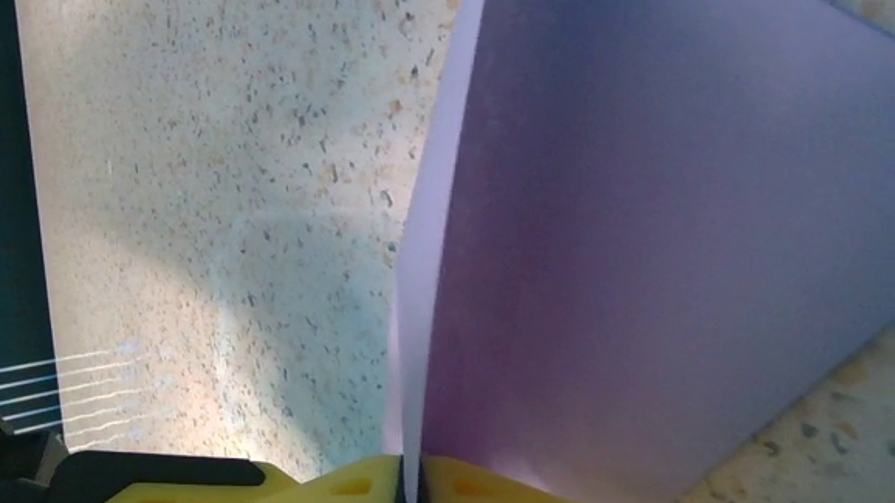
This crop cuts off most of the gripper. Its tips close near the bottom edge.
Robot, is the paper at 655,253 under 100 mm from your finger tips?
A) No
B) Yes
B
